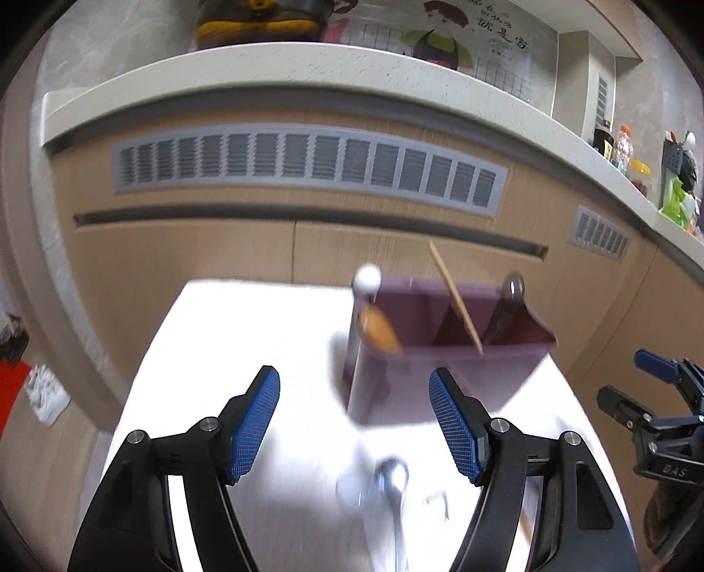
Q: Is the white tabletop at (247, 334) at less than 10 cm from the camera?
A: no
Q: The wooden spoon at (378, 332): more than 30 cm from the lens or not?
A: no
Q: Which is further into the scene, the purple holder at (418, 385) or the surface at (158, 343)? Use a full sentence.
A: Between the purple holder at (418, 385) and the surface at (158, 343), the greater distance from the camera belongs to the surface at (158, 343).
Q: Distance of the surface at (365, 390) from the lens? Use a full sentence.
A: The distance from the camera to the surface at (365, 390) is 19.2 cm.
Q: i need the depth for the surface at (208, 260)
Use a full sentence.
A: The camera is separated from the surface at (208, 260) by 36.3 cm.
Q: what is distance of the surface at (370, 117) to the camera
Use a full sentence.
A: The surface at (370, 117) appears at a camera distance of 27.5 cm.
